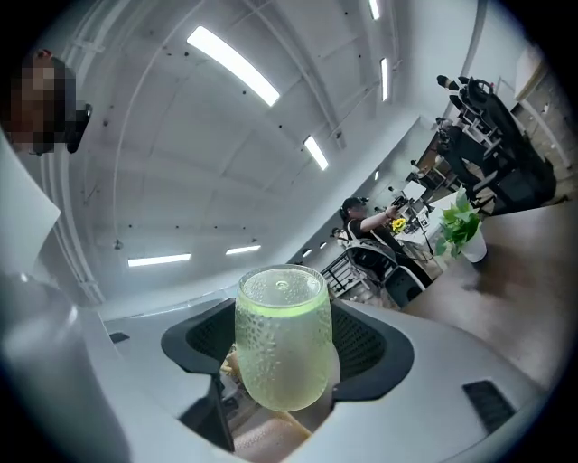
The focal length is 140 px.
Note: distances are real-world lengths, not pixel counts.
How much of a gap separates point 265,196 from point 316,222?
1.81 metres

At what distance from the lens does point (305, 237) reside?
457.9 cm

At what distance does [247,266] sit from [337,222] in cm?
374.7

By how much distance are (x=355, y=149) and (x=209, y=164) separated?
13.721 ft

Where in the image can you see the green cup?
(280, 348)

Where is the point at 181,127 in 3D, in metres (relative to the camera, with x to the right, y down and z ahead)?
(-1.598, -1.592, 1.461)

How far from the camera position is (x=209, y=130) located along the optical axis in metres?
1.78

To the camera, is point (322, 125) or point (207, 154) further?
point (322, 125)

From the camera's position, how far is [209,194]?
2.74 metres

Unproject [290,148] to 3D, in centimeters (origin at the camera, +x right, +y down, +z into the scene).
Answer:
(8.7, -207.7, 307.7)

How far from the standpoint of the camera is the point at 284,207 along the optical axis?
4.73 meters

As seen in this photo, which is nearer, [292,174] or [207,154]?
[207,154]

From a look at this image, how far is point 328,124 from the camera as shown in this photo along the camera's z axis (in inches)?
117.72

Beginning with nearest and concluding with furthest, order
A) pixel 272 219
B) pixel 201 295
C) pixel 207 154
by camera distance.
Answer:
1. pixel 207 154
2. pixel 201 295
3. pixel 272 219

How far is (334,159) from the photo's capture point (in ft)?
13.28

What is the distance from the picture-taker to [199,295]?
2.98 metres

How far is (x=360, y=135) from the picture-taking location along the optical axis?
355.8 cm

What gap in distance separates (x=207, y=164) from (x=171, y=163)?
0.66m
